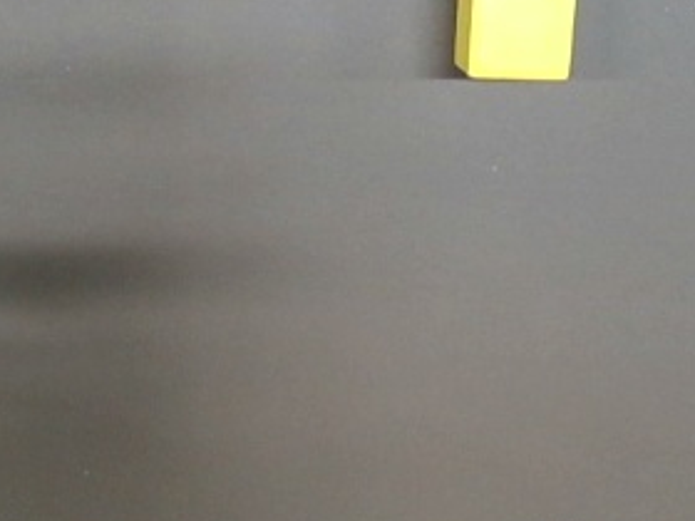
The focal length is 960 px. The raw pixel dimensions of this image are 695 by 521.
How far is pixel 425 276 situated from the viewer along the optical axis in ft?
1.80

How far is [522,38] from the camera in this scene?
0.46 m

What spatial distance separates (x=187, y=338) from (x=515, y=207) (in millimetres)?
201

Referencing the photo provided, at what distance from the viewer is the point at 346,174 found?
0.53 meters

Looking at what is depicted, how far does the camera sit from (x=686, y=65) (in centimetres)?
51.4

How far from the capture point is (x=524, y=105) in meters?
0.52

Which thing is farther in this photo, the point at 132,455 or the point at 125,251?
the point at 132,455

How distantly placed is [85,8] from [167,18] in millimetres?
43

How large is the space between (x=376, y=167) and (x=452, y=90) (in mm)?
59

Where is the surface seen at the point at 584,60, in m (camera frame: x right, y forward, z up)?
(0.126, 0.512, 0.107)

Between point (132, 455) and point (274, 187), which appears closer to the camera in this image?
point (274, 187)

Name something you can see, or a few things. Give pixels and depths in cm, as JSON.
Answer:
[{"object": "block", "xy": [520, 23], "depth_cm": 46.0}]

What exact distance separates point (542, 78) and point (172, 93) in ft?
0.64

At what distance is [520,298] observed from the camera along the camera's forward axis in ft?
1.81

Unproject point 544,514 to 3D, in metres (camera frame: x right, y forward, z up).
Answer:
(0.119, 0.598, -0.154)

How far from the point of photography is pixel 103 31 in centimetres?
49.9

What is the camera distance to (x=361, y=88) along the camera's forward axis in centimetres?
51.3
